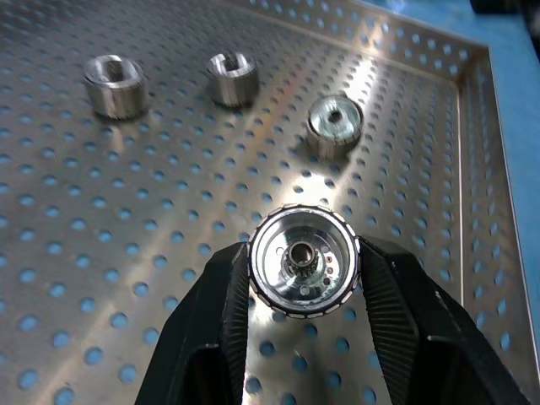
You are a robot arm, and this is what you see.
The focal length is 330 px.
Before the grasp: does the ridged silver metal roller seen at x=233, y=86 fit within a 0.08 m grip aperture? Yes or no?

yes

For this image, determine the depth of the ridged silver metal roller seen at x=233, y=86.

244 mm

